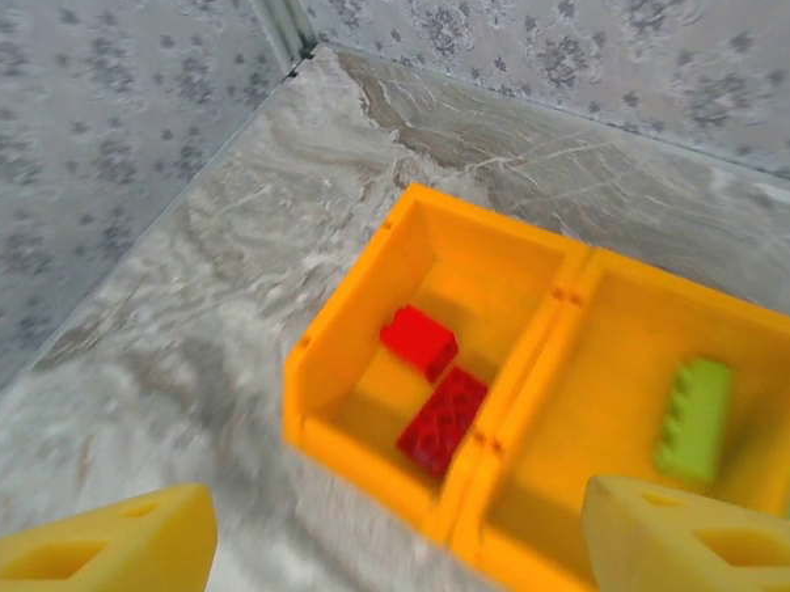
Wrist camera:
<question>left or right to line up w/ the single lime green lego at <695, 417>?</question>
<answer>Right.</answer>
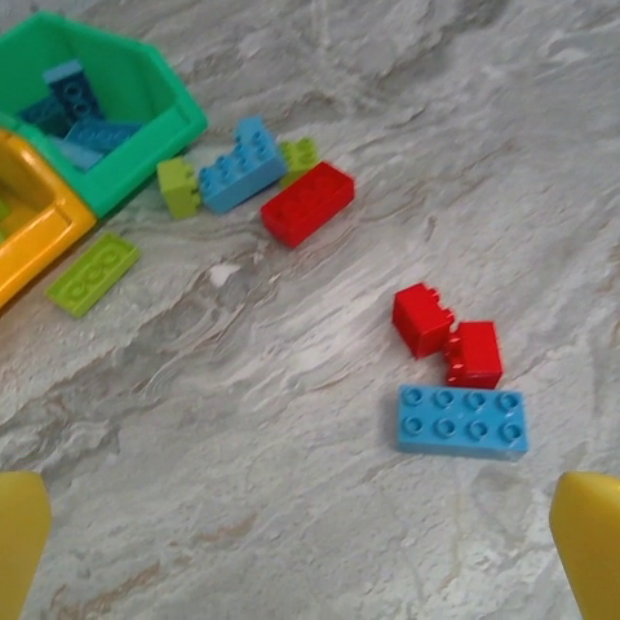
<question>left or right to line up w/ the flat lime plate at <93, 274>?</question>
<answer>Left.</answer>
